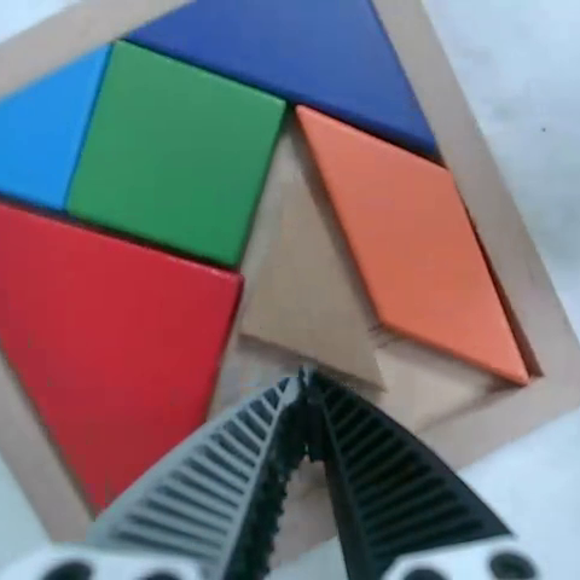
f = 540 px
Prompt: So how far is the red triangle near <97, 351> from the green square near <174, 150>?
1. 24 mm
2. 46 mm
3. 89 mm
Response: 2

Prompt: i need the depth for the red triangle near <97, 351>
1. 56 mm
2. 118 mm
Response: 2

Prompt: How broad is the green square near <174, 150>?
1. 37 mm
2. 24 mm
Response: 1

